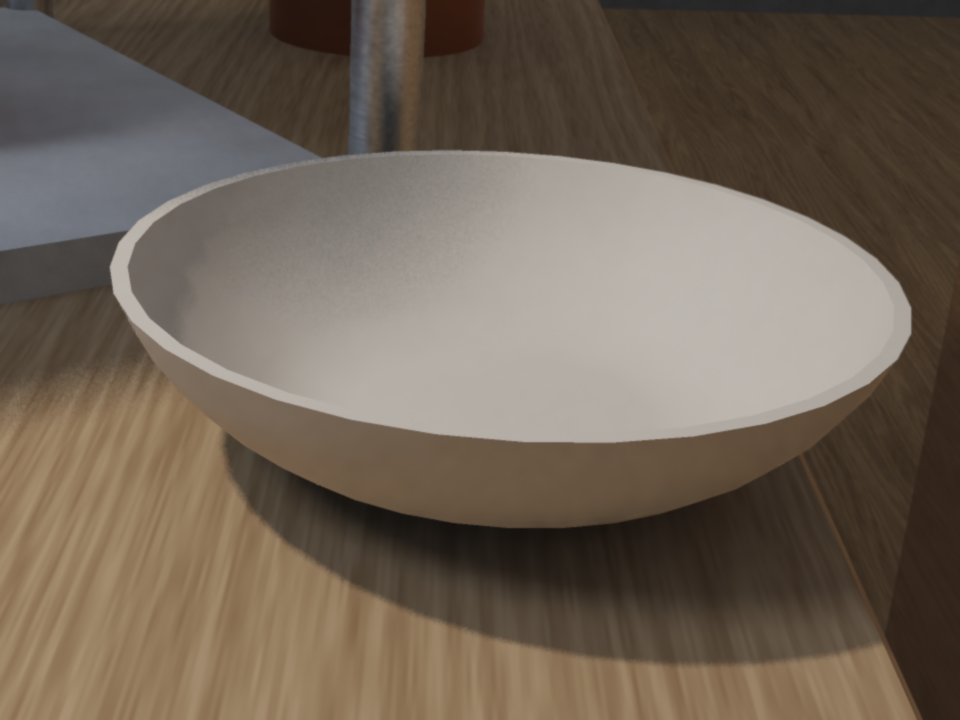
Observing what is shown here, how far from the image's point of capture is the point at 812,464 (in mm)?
1604

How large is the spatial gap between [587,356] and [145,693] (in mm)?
138

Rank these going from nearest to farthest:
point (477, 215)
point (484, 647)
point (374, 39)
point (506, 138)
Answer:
1. point (484, 647)
2. point (477, 215)
3. point (374, 39)
4. point (506, 138)

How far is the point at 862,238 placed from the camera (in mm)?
2295

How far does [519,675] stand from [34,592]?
78 millimetres

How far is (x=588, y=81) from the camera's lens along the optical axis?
1.872 ft

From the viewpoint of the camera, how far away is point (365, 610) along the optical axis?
239mm

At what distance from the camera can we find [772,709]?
0.222 metres

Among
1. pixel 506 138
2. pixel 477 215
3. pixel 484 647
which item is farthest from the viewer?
pixel 506 138

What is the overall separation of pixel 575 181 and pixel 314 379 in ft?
0.266

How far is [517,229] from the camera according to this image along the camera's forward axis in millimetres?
345

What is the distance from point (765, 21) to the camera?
3805 millimetres

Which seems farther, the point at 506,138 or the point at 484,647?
the point at 506,138

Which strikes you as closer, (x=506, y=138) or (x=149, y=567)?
(x=149, y=567)

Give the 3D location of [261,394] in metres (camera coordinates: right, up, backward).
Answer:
(-0.033, -0.005, -0.225)

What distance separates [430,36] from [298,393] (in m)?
0.320

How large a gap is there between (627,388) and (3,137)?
205mm

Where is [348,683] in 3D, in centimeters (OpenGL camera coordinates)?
(-1.9, -4.7, -22.2)

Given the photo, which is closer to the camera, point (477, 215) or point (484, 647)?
point (484, 647)

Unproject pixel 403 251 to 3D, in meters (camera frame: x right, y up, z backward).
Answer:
(-0.017, 0.024, -0.339)

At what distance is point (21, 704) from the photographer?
8.38 inches

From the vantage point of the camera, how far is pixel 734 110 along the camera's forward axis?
9.725ft

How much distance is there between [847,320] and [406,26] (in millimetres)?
140
